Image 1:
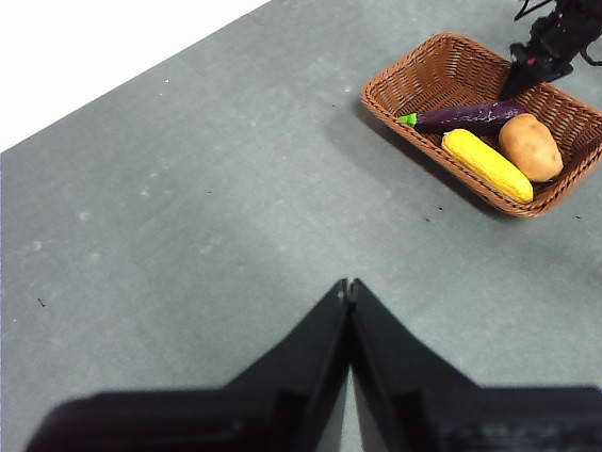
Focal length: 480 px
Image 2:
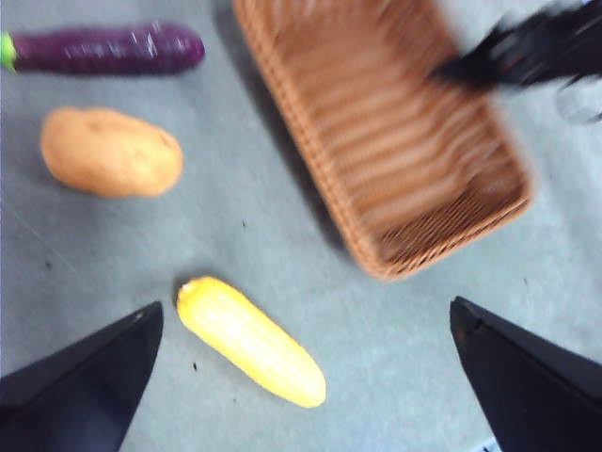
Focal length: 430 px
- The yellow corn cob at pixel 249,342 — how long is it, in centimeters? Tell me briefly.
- Approximately 14.1 cm.
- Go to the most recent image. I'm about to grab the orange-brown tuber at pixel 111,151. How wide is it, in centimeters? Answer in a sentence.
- My estimate is 6.1 cm.
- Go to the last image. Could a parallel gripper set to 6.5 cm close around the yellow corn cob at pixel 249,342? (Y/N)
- Y
